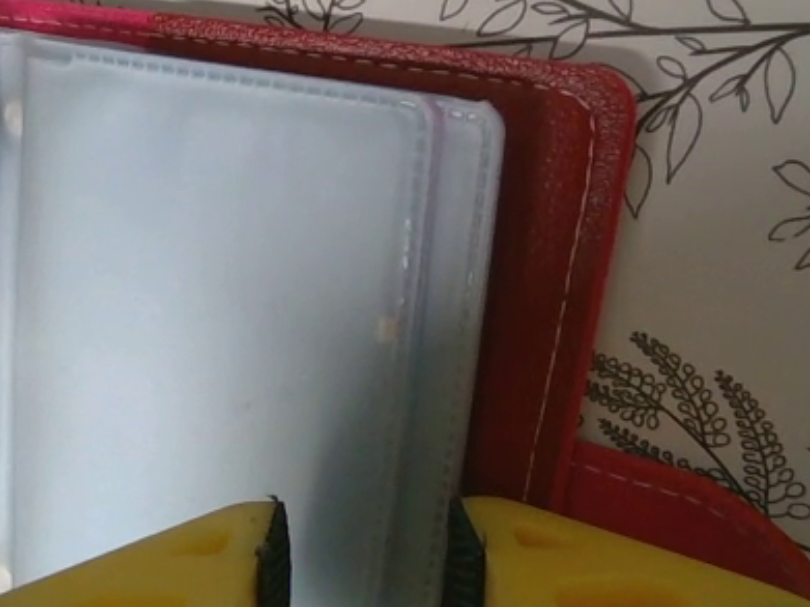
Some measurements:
Q1. Which way should the end effector shift to line up with the card holder at (143, 291), left or right? Tell me briefly.
A1. Left, I think.

Q2. How much farther forward along the tool axis is the card holder at (143, 291) than the fingertips in metres? Tell me briefly.
A2. Roughly 0.019 m ahead of the tips.

